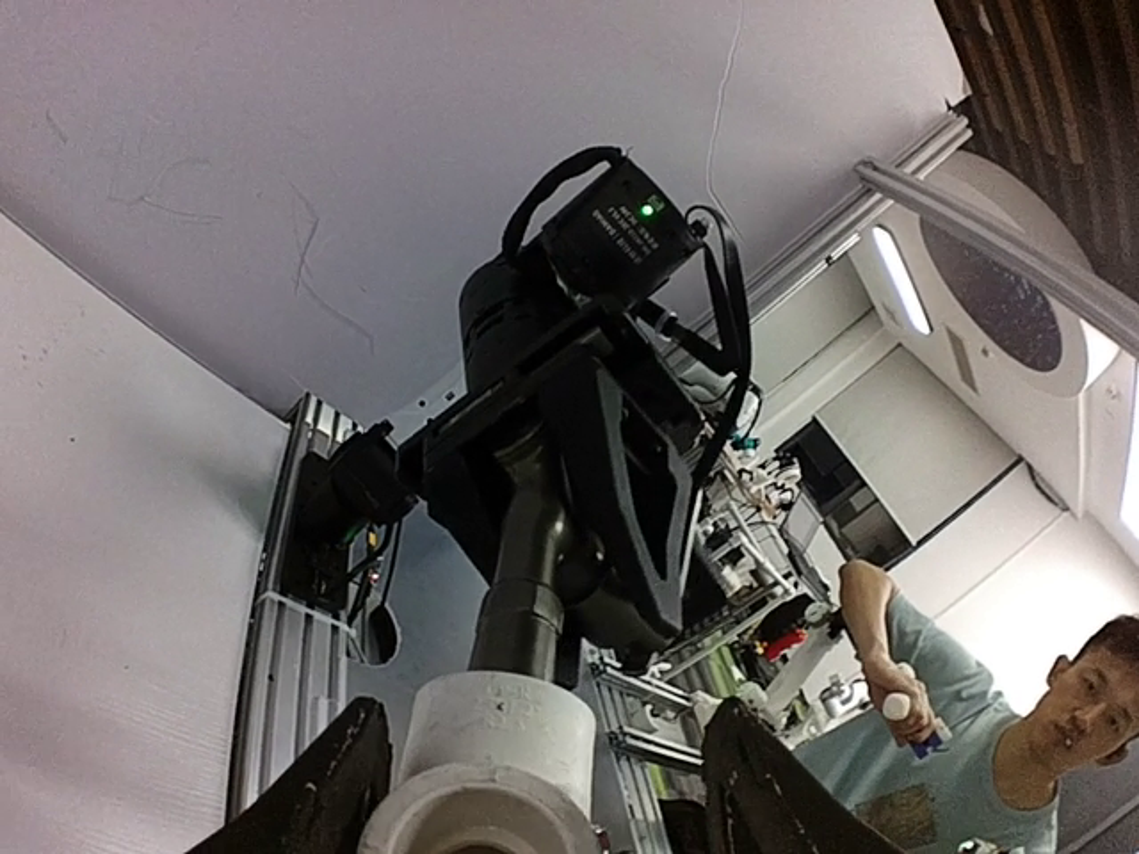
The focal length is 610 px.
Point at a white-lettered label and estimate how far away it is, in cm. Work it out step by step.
Position in the image: (614, 221)
Endpoints: (605, 211), (648, 254)
Size in the image = √((648 − 605)² + (254 − 211)²) = 61 px
True size ≈ 2.6 cm
Distance = focal length × true size / size in the image = 610 × 2.6 / 61 = 26.0 cm
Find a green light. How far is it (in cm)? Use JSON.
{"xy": [646, 209], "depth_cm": 25.2}
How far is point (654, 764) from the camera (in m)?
0.800
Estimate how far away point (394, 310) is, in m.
0.674
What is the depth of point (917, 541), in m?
4.189
